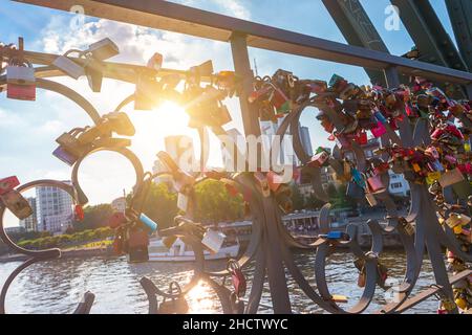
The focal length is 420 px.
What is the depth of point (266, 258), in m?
0.789
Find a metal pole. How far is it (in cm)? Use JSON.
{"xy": [266, 202], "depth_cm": 80.9}
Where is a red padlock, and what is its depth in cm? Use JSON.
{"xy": [237, 278], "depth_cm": 74.6}
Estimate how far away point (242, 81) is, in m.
0.862
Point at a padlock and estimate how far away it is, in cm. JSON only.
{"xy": [21, 83], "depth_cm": 64.1}
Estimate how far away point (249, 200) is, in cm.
80.2
